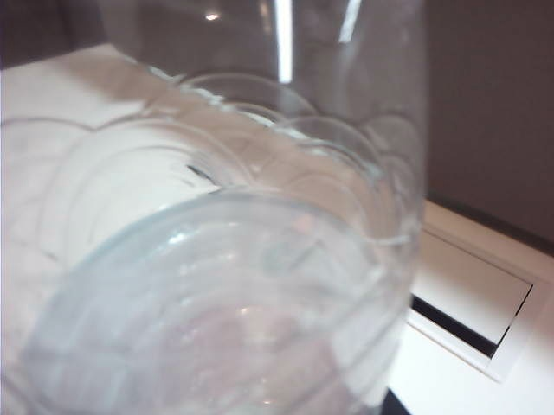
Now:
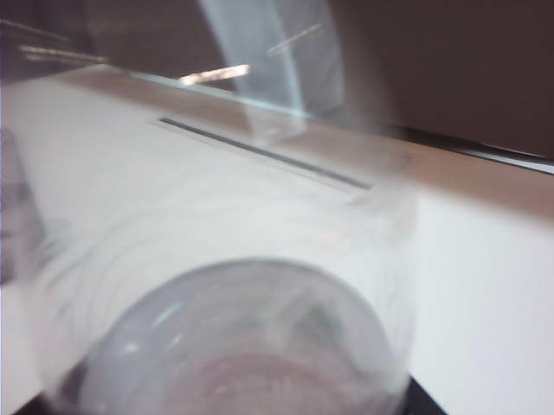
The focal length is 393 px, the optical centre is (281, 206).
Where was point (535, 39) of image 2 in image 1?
out of view
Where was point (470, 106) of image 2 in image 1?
out of view
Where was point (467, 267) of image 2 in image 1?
out of view
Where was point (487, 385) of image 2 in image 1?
out of view
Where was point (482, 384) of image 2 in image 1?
out of view
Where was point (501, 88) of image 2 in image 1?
out of view
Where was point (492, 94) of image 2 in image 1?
out of view
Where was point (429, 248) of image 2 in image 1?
out of view
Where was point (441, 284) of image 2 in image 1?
out of view
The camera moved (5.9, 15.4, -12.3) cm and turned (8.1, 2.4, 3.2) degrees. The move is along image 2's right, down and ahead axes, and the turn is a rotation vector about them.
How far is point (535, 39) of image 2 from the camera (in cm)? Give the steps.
Same point in image 1: out of view, so can't triangulate
Estimated depth ~ 35.3 cm
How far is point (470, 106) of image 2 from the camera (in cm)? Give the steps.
Same point in image 1: out of view, so can't triangulate
Estimated depth ~ 42.0 cm
